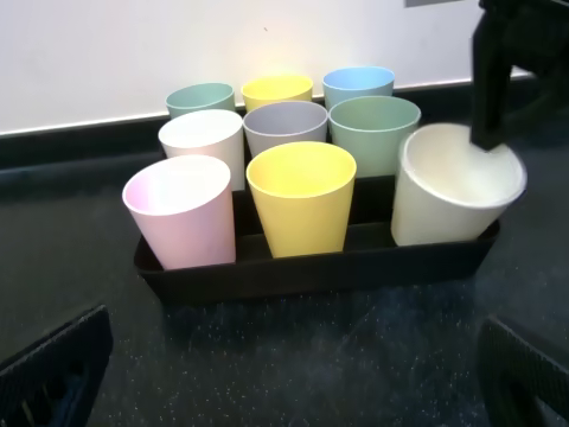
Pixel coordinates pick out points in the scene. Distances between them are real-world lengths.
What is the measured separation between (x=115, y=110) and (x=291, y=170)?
1.001 ft

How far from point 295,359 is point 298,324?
0.092 feet

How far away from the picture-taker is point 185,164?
28.7cm

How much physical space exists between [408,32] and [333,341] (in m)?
0.362

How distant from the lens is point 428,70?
1.528 feet

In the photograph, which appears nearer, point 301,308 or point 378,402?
point 378,402

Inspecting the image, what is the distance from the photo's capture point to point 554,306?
0.261m

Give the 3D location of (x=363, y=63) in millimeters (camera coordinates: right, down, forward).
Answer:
(94, -178, 459)

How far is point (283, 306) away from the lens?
281mm

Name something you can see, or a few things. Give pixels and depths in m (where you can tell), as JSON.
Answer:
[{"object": "black tray", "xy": [315, 272], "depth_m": 0.272}, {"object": "white cup", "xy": [453, 189]}, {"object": "green cup", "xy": [372, 125]}, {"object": "yellow cup", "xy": [300, 195]}, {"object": "dark countertop", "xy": [256, 355], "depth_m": 0.249}]

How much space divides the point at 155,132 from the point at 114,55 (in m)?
0.099

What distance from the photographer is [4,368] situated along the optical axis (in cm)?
6.6

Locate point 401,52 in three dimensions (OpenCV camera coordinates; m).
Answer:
(0.137, -0.188, 0.453)

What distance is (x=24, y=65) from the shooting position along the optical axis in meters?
0.449

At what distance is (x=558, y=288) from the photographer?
0.896ft

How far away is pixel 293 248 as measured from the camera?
0.269 m

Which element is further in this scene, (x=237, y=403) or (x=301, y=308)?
(x=301, y=308)

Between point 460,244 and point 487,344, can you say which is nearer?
point 487,344
